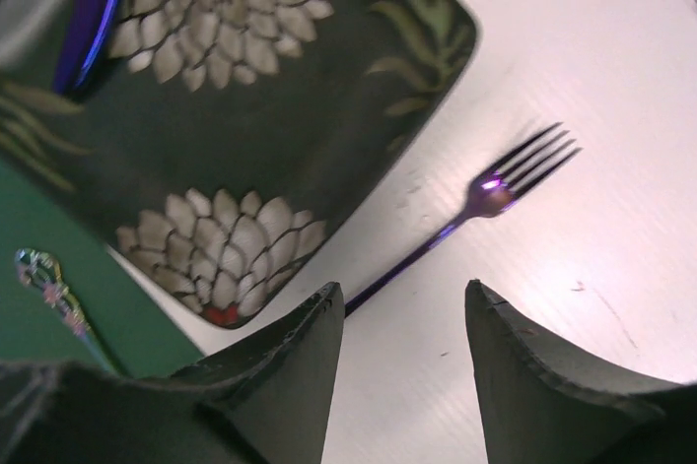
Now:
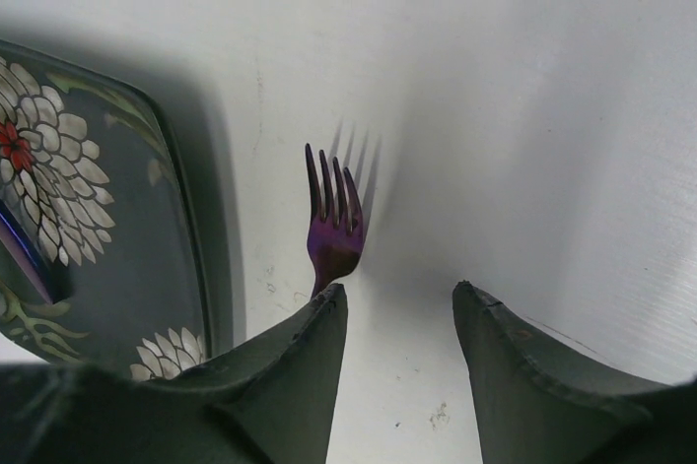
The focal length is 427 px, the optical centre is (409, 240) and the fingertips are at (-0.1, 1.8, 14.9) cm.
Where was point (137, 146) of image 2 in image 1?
[383, 39]
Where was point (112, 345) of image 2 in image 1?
[127, 178]
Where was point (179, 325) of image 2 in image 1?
[276, 193]
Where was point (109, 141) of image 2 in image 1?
[354, 18]
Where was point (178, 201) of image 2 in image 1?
[406, 102]
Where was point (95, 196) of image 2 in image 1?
[276, 41]
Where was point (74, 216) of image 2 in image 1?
[216, 38]
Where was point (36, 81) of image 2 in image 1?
out of view
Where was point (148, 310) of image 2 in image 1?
[238, 160]
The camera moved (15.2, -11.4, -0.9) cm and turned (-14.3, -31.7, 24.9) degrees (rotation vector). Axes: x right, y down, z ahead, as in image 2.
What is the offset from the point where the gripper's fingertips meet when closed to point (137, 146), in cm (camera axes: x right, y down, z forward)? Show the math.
Match in image 1: (383, 39)
Lens distortion: small
Corrected for the turn = (383, 39) rotated by (14.3, 31.7, -24.9) degrees = (509, -150)
Parallax in x = 509 - 137 = 372 px
Pixels from centre = 509 - 409 = 100 px
Depth = (focal length × move right - pixels from centre × move ahead) / parallax = (427 × 15.2 - 100 × (-0.9)) / 372 = (6490.4 - (-90)) / 372 = 6580.4 / 372 = 17.7 cm
Right of the camera ≈ -11.4 cm
Down from the camera ≈ -4.0 cm
Offset = (right, down, depth) - fingertips = (-11.4, -4.0, 17.7) - (-0.1, 1.8, 14.9) = (-11.3, -5.8, 2.8) cm
Would closing now pinch that exact spot? no
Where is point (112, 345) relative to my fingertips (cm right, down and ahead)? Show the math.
Match in image 1: (127, 178)
Lens distortion: small
Corrected for the turn = (127, 178) rotated by (14.3, 31.7, -24.9) degrees = (365, 148)
Parallax in x = 365 - 112 = 253 px
Pixels from centre = 365 - 409 = -44 px
Depth = (focal length × move right - pixels from centre × move ahead) / parallax = (427 × 15.2 - (-44) × (-0.9)) / 253 = (6490.4 - 39.6) / 253 = 6450.8 / 253 = 25.5 cm
Right of the camera ≈ -17.9 cm
Down from the camera ≈ 6.3 cm
Offset = (right, down, depth) - fingertips = (-17.9, 6.3, 25.5) - (-0.1, 1.8, 14.9) = (-17.8, 4.5, 10.6) cm
Would closing now pinch that exact spot? no
